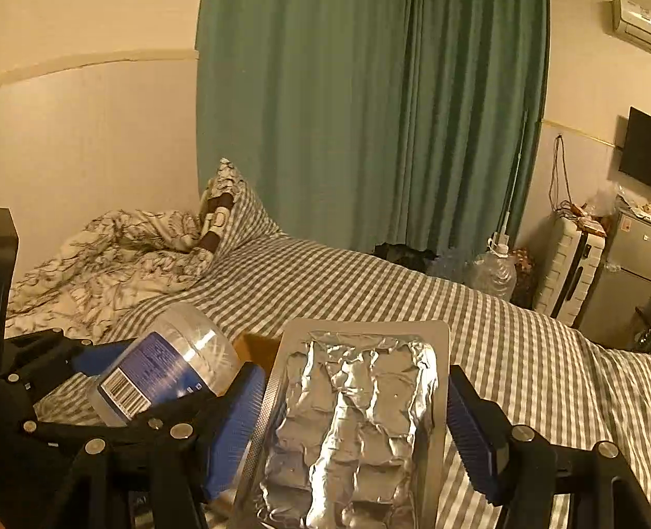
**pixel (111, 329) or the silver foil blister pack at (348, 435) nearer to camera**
The silver foil blister pack at (348, 435)

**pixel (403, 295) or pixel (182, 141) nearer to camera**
Pixel (403, 295)

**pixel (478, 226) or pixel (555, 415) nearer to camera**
Pixel (555, 415)

